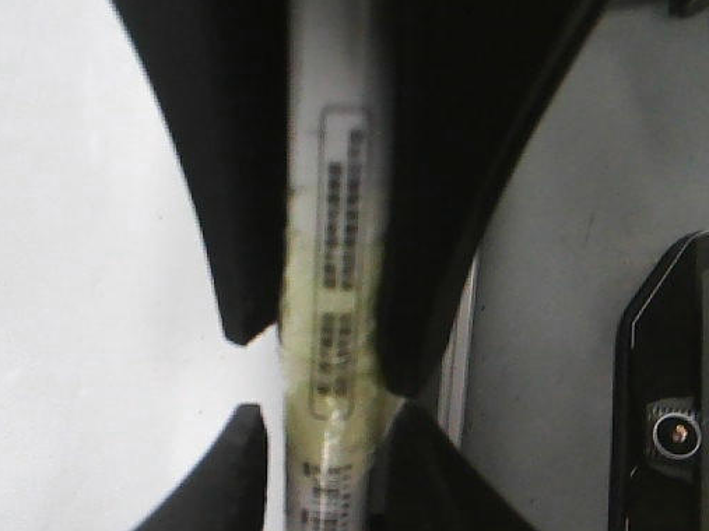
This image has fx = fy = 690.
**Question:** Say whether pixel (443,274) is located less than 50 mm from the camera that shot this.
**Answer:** No.

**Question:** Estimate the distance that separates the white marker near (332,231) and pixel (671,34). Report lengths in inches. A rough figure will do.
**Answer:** 45

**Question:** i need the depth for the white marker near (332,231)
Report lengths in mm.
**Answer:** 91

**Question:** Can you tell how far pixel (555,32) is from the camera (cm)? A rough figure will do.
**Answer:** 7

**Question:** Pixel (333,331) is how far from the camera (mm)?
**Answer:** 98

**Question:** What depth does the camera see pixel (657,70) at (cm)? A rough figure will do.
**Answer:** 106

